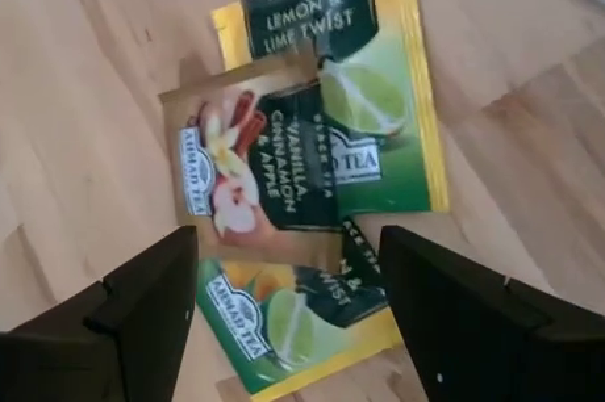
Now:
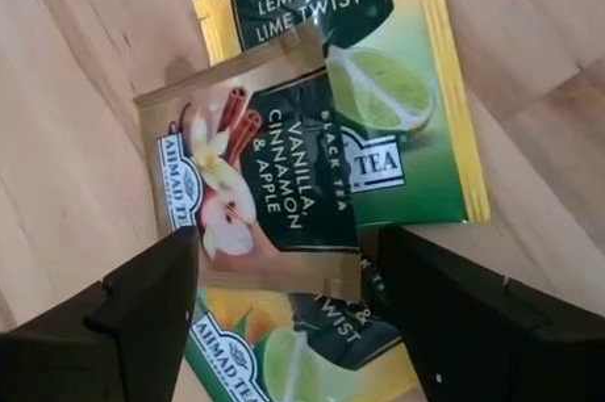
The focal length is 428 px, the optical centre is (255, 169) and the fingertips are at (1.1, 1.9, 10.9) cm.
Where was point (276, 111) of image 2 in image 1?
[278, 112]
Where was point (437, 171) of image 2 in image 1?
[408, 169]
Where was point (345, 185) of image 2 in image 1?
[331, 177]
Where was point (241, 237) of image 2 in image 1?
[246, 217]
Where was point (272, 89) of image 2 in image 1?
[276, 95]
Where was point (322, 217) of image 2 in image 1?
[313, 202]
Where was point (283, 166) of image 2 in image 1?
[282, 159]
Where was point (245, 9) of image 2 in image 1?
[255, 23]
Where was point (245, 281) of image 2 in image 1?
[249, 254]
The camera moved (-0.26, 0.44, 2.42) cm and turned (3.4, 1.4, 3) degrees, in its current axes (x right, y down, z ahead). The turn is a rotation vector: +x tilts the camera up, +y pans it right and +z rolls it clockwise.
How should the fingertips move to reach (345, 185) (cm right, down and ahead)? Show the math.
In image 1: (331, 177)
Lens distortion: small
With the camera's turn undone = (331, 177) rotated by (-3.4, -1.4, -3) degrees = (321, 199)
Disparity in x = 321 − 345 = -24 px
Pixels from centre = 321 − 255 = 66 px
Depth = (focal length × move right − pixels from centre × move ahead) / disparity = (428 × (-0.26) − 66 × 2.42) / (-24) = (-111.28 − 159.72) / (-24) = -271 / (-24) = 11.3 cm
Right of the camera = (x − centre x) × depth / focal length = (345 − 255) × 11.3 / 428 = 2.4 cm
Down from the camera = (y − centre y) × depth / focal length = (185 − 169) × 11.3 / 428 = 0.4 cm
From the fingertips = (right, down, depth) − fingertips = (2.4, 0.4, 11.3) − (1.1, 1.9, 10.9) = (1.3, -1.5, 0.4) cm
Between the fingers? maybe
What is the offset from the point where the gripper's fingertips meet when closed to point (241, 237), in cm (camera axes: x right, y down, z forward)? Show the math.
In image 1: (246, 217)
Lens distortion: small
With the camera's turn undone = (246, 217) rotated by (-3.4, -1.4, -3) degrees = (239, 244)
Disparity in y = 244 − 237 = 7 px, too small to triangulate
Estimated depth ≈ 12.6 cm
Right of the camera = (x − centre x) × depth / focal length = (241 − 255) × 12.6 / 428 = -0.4 cm
Down from the camera = (y − centre y) × depth / focal length = (237 − 169) × 12.6 / 428 = 2.0 cm
From the fingertips = (right, down, depth) − fingertips = (-0.4, 2.0, 12.6) − (1.1, 1.9, 10.9) = (-1.5, 0.1, 1.7) cm
Between the fingers? no
